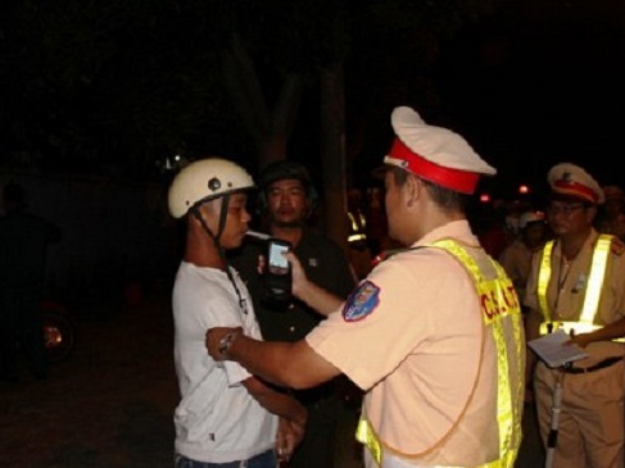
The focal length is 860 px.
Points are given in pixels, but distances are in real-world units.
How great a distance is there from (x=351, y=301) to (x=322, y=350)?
0.17 metres

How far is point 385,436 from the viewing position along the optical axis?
2.79 m

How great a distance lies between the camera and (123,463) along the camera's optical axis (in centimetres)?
695

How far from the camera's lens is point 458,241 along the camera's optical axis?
283 cm

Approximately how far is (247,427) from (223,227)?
82 centimetres

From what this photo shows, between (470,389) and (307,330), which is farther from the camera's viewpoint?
(307,330)

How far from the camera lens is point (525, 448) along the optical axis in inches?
278

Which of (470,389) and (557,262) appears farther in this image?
(557,262)

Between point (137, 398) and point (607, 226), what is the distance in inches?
201

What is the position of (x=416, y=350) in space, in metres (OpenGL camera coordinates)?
(0.33, -0.37, -2.69)

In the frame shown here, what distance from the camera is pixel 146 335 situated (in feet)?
44.5

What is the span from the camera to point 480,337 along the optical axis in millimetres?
2713

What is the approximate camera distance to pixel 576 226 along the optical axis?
16.3 feet

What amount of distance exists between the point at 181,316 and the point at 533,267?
2736mm

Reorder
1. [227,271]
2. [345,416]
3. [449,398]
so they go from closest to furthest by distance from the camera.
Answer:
1. [449,398]
2. [227,271]
3. [345,416]

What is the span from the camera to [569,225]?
4991 millimetres

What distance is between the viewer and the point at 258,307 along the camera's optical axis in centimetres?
473

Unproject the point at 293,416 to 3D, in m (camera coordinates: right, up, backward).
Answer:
(-0.08, -0.75, -3.52)

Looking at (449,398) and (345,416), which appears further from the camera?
(345,416)

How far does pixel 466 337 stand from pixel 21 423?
254 inches

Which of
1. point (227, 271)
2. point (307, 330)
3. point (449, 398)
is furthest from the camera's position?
point (307, 330)

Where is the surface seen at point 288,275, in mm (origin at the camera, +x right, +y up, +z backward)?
(-107, -179, -3738)

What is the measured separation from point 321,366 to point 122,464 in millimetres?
4774
